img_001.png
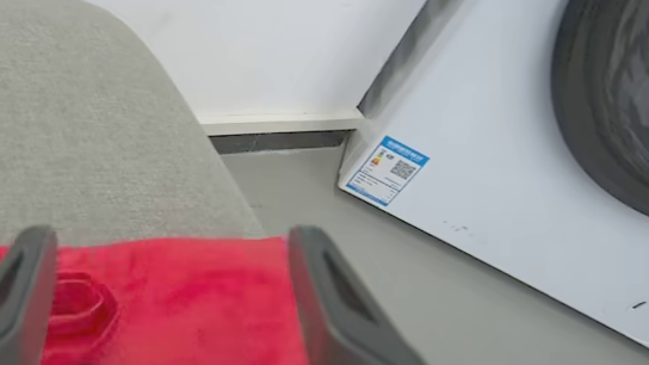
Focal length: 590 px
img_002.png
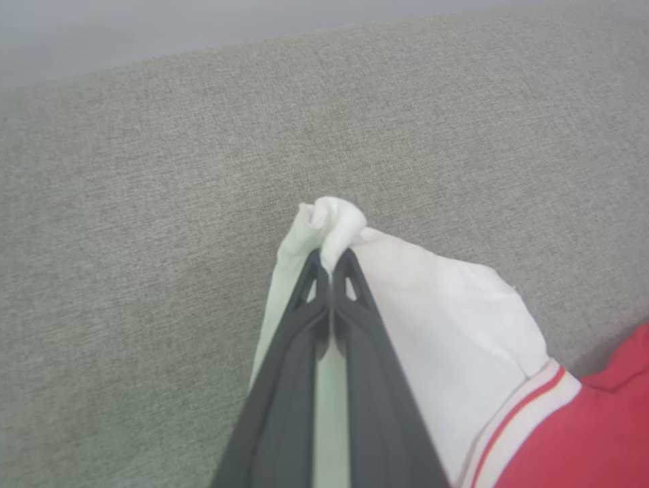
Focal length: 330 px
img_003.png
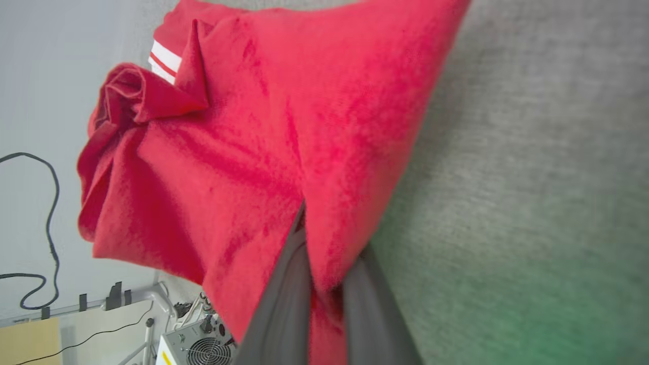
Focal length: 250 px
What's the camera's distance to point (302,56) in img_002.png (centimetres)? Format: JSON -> {"estimate_cm": 20.9}
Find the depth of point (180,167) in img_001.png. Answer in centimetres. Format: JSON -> {"estimate_cm": 31.4}
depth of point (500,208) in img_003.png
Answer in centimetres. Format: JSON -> {"estimate_cm": 7.5}
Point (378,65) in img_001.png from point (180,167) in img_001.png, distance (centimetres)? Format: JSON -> {"estimate_cm": 58.3}
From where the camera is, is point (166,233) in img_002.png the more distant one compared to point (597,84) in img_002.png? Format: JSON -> {"estimate": false}
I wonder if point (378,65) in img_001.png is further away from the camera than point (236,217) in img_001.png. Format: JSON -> {"estimate": true}
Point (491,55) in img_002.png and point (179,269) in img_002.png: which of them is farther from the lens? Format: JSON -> {"estimate": "point (491,55) in img_002.png"}
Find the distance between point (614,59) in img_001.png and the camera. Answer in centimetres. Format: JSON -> {"estimate_cm": 65.8}
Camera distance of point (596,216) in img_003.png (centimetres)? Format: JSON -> {"estimate_cm": 6.1}
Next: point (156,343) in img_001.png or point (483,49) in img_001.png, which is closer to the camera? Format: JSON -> {"estimate": "point (156,343) in img_001.png"}
